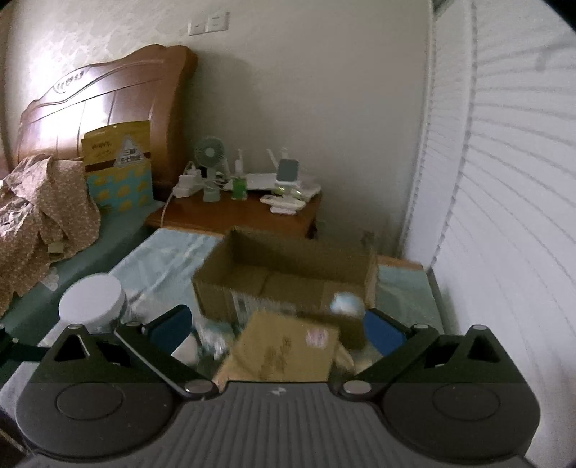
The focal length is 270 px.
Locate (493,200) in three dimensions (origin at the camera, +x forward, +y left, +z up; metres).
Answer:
(0.268, -0.273, 0.061)

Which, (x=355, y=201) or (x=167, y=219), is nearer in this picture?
(x=167, y=219)

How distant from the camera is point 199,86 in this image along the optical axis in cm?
86.8

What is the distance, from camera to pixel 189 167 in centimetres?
88.3

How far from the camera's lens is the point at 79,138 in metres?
0.922

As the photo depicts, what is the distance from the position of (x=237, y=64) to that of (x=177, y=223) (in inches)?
24.53

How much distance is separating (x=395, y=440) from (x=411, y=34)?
1024 mm

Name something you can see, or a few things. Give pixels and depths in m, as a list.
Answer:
- wooden nightstand (241,212): 0.777 m
- box (284,284): 0.405 m
- small blue-and-white plush toy (347,304): 0.304 m

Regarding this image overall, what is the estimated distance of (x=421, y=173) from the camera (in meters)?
0.772

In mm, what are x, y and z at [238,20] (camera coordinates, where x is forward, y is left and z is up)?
(712, 168, 831)

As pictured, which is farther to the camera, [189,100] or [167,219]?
[189,100]

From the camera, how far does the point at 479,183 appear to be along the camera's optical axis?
310mm

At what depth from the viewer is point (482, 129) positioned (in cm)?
29.0

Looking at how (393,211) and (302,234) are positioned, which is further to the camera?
(393,211)

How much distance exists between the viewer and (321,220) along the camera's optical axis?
1040 millimetres

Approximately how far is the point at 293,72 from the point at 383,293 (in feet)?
2.607

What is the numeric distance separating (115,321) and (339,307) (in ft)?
0.878

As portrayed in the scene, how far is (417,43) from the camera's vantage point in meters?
0.618
